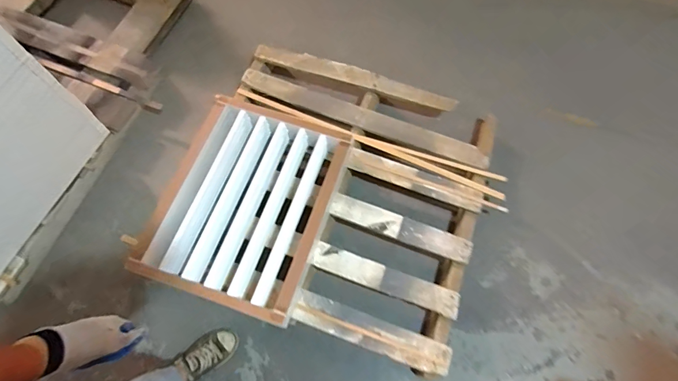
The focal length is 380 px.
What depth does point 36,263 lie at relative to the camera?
136.4 centimetres

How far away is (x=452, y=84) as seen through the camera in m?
1.885

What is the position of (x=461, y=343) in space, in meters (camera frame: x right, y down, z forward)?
(0.407, 0.510, 1.266)

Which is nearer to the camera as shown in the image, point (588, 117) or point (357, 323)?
point (357, 323)

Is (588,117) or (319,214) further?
(588,117)

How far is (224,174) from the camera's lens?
4.053ft

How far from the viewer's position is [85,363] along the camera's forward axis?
22.07 inches

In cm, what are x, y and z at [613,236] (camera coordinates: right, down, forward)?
(114.6, 19.2, 159.4)

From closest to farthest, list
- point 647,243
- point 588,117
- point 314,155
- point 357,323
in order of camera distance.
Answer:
point 357,323, point 314,155, point 647,243, point 588,117

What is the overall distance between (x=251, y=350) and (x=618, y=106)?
1879 millimetres

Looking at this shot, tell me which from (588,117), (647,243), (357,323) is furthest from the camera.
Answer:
(588,117)

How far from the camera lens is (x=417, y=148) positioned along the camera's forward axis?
1.399 m

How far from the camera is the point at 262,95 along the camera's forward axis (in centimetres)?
151.5

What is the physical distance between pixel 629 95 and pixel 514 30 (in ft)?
1.985

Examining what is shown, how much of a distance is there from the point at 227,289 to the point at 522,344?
3.232 ft

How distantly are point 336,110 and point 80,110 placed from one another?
90.3cm

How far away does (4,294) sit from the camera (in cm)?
127.8

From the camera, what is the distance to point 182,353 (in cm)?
121.3

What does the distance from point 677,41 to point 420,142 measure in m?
1.359

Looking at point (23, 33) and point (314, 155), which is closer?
point (314, 155)

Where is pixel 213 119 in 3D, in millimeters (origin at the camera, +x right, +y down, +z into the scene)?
(-430, -243, 1303)

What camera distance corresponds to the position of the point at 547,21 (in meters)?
1.755

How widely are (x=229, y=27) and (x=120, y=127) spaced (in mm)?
727
